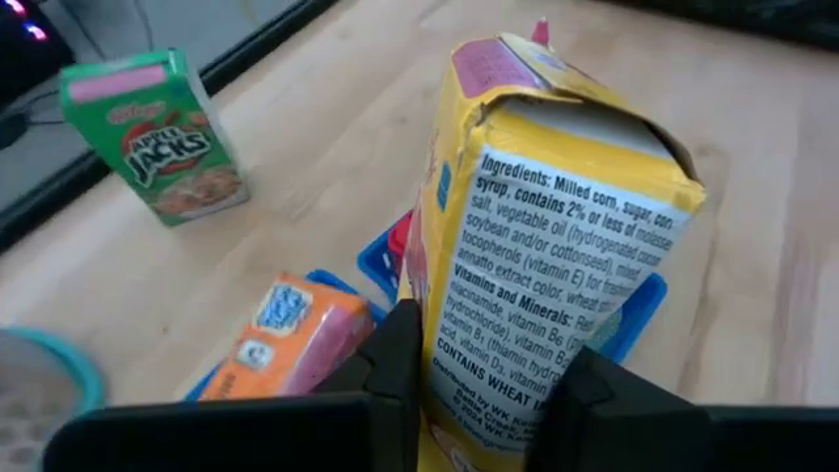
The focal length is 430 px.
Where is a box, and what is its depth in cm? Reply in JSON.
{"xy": [135, 102], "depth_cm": 26.6}
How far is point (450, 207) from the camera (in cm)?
7.0
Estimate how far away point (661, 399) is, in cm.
5.9
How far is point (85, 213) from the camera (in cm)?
36.1
